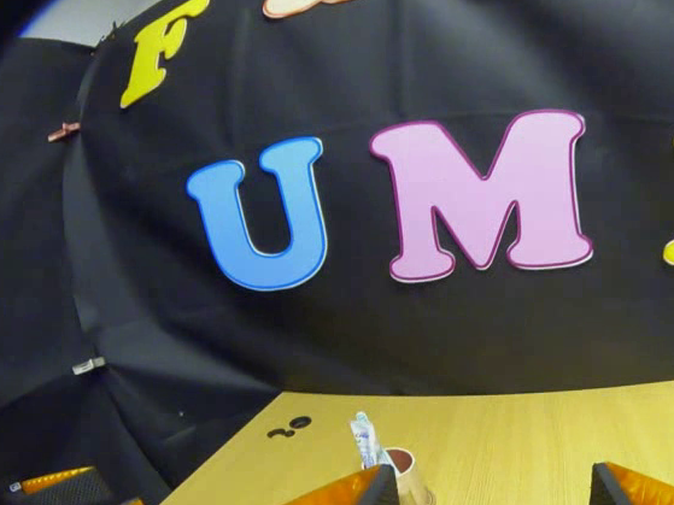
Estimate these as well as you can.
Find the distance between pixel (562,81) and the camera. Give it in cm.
50.0 cm
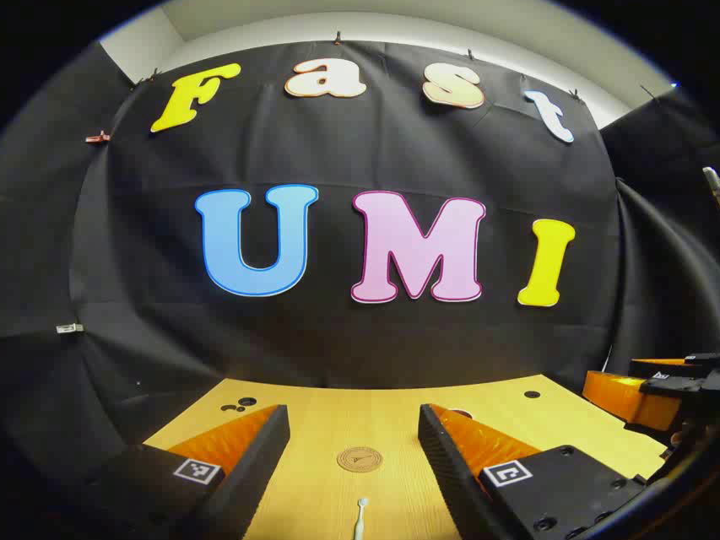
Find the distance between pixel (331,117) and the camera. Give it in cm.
64.7 cm
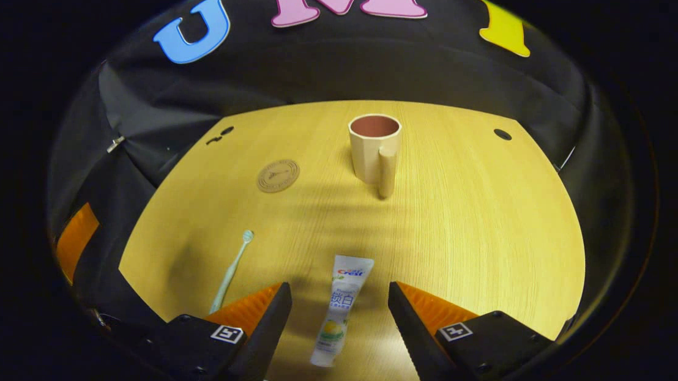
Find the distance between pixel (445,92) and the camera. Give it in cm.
44.3 cm
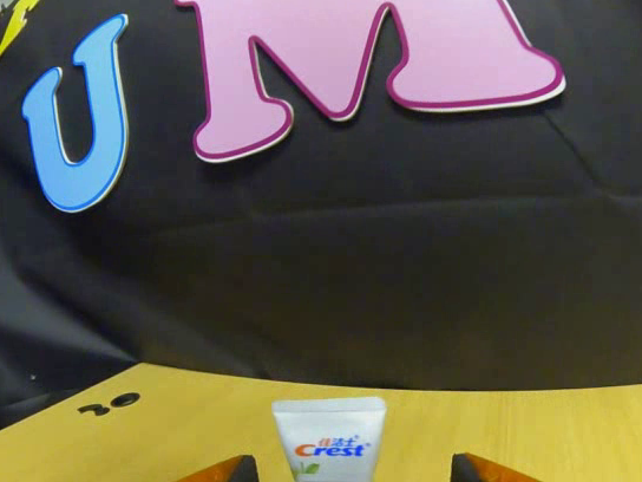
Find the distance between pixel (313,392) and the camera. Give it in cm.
44.9 cm
